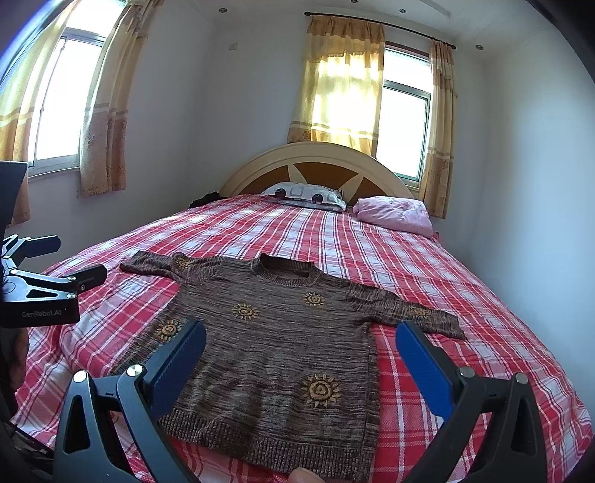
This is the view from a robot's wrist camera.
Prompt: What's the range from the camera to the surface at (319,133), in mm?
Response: 1812 mm

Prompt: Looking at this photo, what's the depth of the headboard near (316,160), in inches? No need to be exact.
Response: 73 in

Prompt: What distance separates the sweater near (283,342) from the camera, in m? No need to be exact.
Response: 0.36 m

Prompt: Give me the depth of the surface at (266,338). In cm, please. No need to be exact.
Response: 37 cm

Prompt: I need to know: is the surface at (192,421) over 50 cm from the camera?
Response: No

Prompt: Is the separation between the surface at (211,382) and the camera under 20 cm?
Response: No

